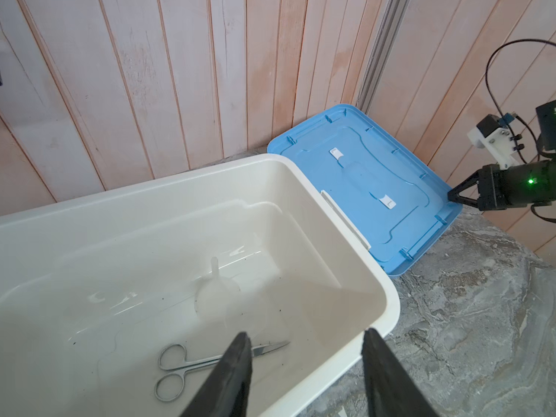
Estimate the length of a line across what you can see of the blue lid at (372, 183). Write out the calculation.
Actual size ≈ 33.9 cm
Edges: (309, 118), (432, 244)
Size in the image = √((432 - 309)² + (244 - 118)²) = 176 px
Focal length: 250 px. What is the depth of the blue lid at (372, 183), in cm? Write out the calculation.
Depth = focal length × actual size / size in the image = 250 × 33.9 / 176 = 48.2 cm
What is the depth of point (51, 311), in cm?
26.9
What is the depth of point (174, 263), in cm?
33.7
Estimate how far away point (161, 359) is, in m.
0.305
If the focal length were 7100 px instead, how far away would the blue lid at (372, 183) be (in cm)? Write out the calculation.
Depth = focal length × actual size / size in the image = 7100 × 33.9 / 176 = 1367.6 cm
